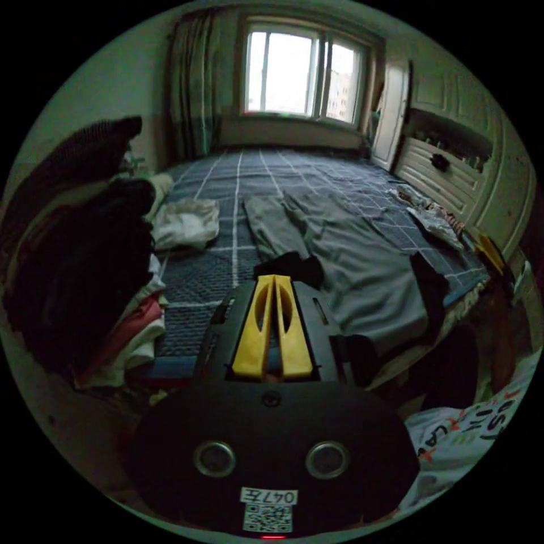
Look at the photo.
**Question:** Range to point x=273, y=160?
(1) 2919 millimetres (2) 1855 millimetres (3) 1179 millimetres (4) 4593 millimetres
**Answer:** (3) 1179 millimetres

**Question:** Depth of point x=390, y=284 from the viewer?
(1) 395 millimetres (2) 574 millimetres
**Answer:** (1) 395 millimetres

**Question:** Can you tell how far point x=160, y=164 is from the camera?
(1) 267 millimetres (2) 531 millimetres (3) 1056 millimetres (4) 134 millimetres
**Answer:** (3) 1056 millimetres

**Question:** Which of the two, point x=270, y=145 or point x=233, y=251, is further from the camera?
(1) point x=270, y=145 (2) point x=233, y=251
**Answer:** (1) point x=270, y=145

**Question:** Out of point x=168, y=239 and point x=336, y=308, which one is the farther away?
(1) point x=168, y=239 (2) point x=336, y=308
**Answer:** (1) point x=168, y=239

